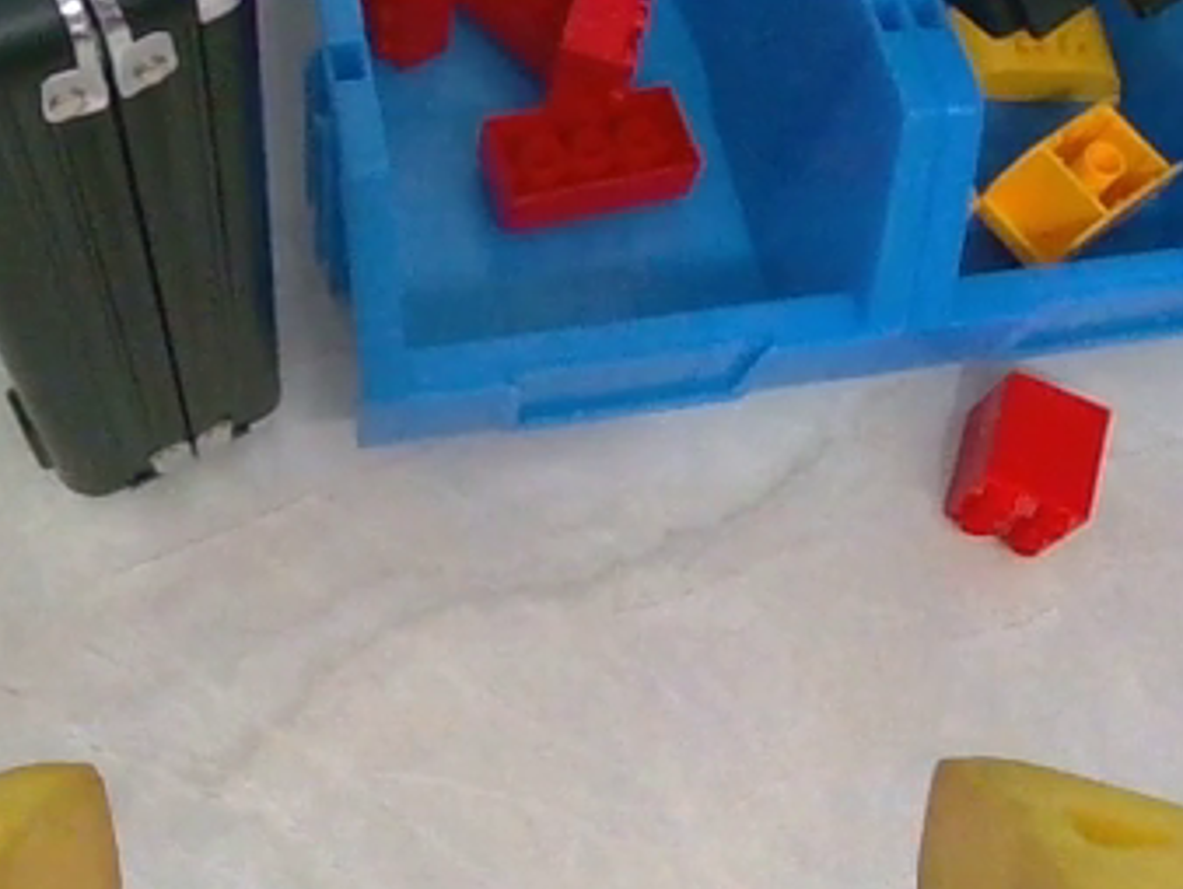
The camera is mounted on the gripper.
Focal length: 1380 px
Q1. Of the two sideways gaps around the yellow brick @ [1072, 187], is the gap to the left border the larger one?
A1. yes

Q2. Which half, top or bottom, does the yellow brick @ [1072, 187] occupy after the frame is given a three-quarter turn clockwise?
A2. top

